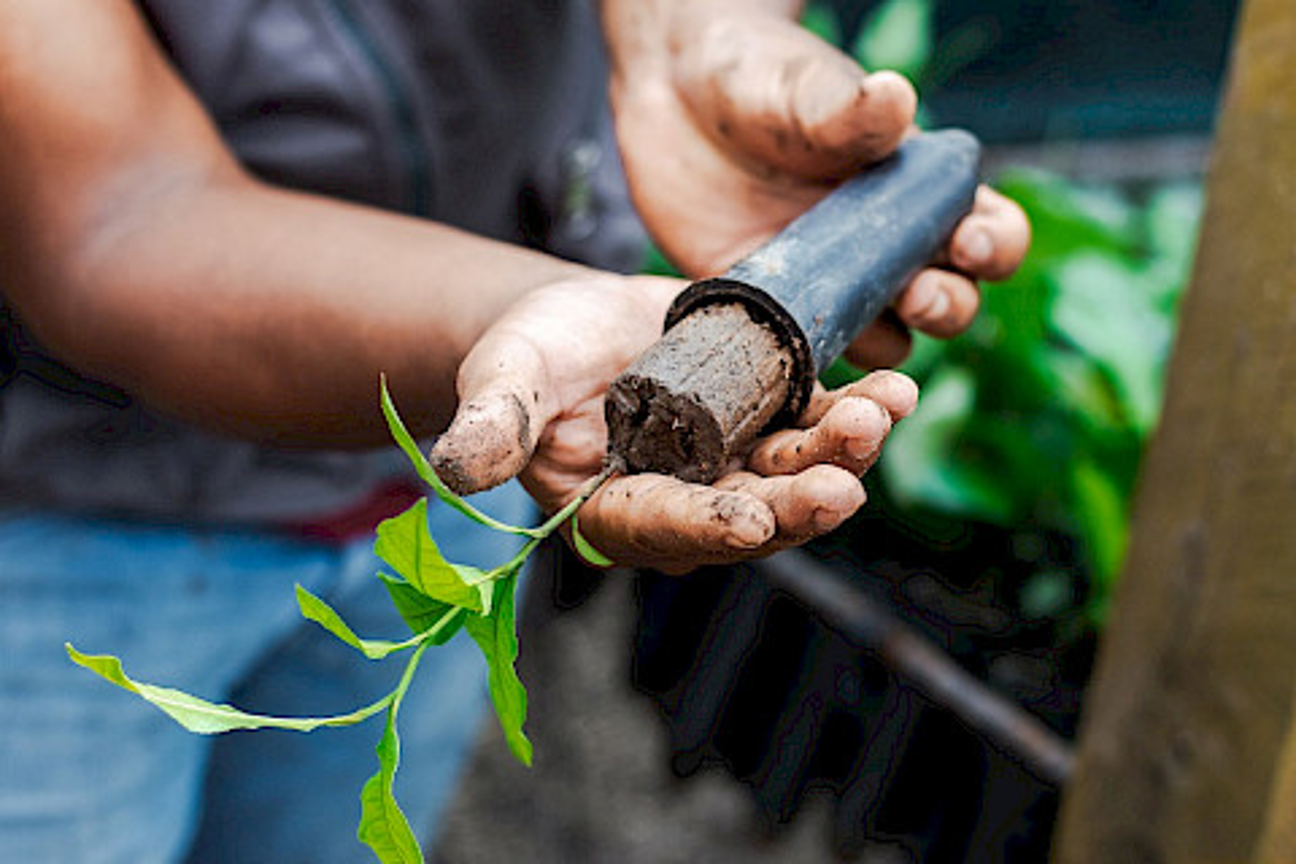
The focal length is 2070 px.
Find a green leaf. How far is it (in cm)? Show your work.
Pixel: (209, 711)
Edge pixels: (68, 654), (371, 716)
Size in the image = √((371 - 68)² + (716 - 654)²) = 309 px
Physical size ≈ 8.0 cm
Distance = focal length · physical size / size in the image = 2070 · 8.0 / 309 = 53.6 cm
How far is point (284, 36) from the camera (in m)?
0.692
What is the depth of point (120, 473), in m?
0.727
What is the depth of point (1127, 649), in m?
0.804
